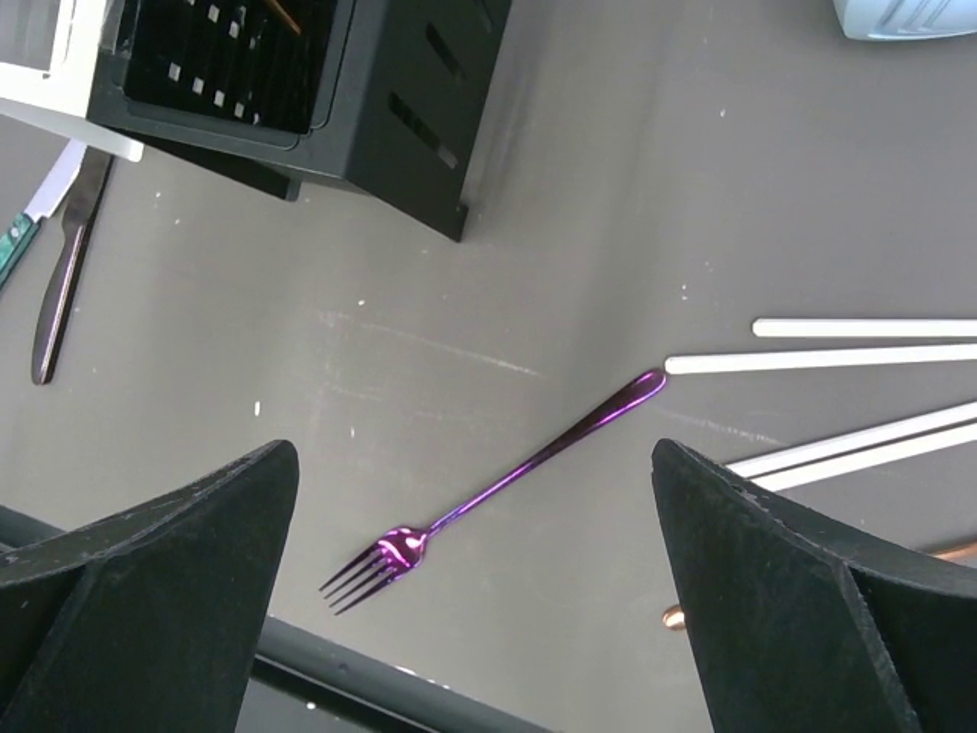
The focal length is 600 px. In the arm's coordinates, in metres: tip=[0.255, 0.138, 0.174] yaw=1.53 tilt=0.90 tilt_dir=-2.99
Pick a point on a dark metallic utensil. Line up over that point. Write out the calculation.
Dark metallic utensil: at (86, 191)
Spot straight below the gripper: (553, 413)
Error right in the picture ~ -0.289 m
Error up in the picture ~ 0.131 m
Picture right, in the arm's axes = (cos(yaw), sin(yaw)) = (cos(1.53), sin(1.53)) = (0.041, 0.999)
Picture up, in the arm's axes = (-sin(yaw), cos(yaw)) = (-0.999, 0.041)
Move = error right * picture right + error up * picture up = -0.289 * (0.041, 0.999) + 0.131 * (-0.999, 0.041) = (-0.143, -0.283) m
New position = tip + move = (0.255, 0.138) + (-0.143, -0.283) = (0.112, -0.145) m
Distance to move = sqrt((-0.143)**2 + (-0.283)**2) = 0.317 m
Lined up before the move (within 0.02 m)? 0.317 >= 0.02, so no
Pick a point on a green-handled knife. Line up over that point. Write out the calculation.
Green-handled knife: at (16, 240)
Spot straight below the gripper: (553, 413)
Error right in the picture ~ -0.340 m
Error up in the picture ~ 0.103 m
Picture right, in the arm's axes = (cos(yaw), sin(yaw)) = (cos(1.53), sin(1.53)) = (0.041, 0.999)
Picture up, in the arm's axes = (-sin(yaw), cos(yaw)) = (-0.999, 0.041)
Move = error right * picture right + error up * picture up = -0.340 * (0.041, 0.999) + 0.103 * (-0.999, 0.041) = (-0.117, -0.335) m
New position = tip + move = (0.255, 0.138) + (-0.117, -0.335) = (0.138, -0.197) m
Distance to move = sqrt((-0.117)**2 + (-0.335)**2) = 0.355 m
Lined up before the move (within 0.02 m)? 0.355 >= 0.02, so no
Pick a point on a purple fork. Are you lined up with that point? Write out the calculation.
Purple fork: at (394, 553)
Spot straight below the gripper: (553, 413)
Error right in the picture ~ -0.088 m
Error up in the picture ~ -0.080 m
Picture right, in the arm's axes = (cos(yaw), sin(yaw)) = (cos(1.53), sin(1.53)) = (0.041, 0.999)
Picture up, in the arm's axes = (-sin(yaw), cos(yaw)) = (-0.999, 0.041)
Move = error right * picture right + error up * picture up = -0.088 * (0.041, 0.999) + (-0.080) * (-0.999, 0.041) = (0.076, -0.091) m
New position = tip + move = (0.255, 0.138) + (0.076, -0.091) = (0.331, 0.047) m
Distance to move = sqrt(0.076**2 + (-0.091)**2) = 0.119 m
Lined up (within 0.02 m)? 0.119 >= 0.02, so no
